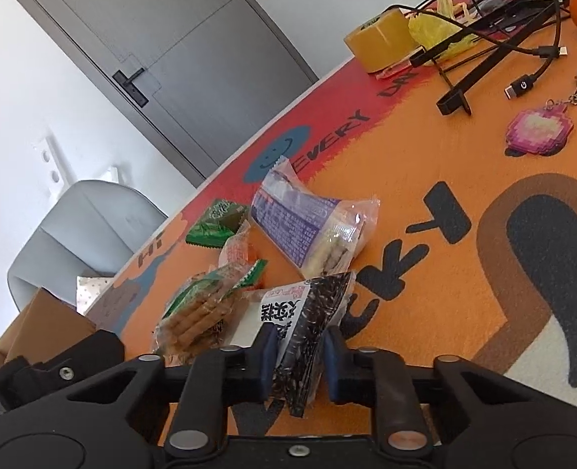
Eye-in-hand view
Checking the spot at x=181, y=237 against the spot at x=392, y=188, the one with less depth is the spot at x=392, y=188.
In the real scene, the spot at x=361, y=171 and the spot at x=422, y=430 are separated by 9 in, point to point.
The Euclidean distance from the spot at x=401, y=427 to the spot at x=454, y=120 measures 9 in.
A straight line from the spot at x=392, y=188 to the spot at x=75, y=207 would be 36 in long.
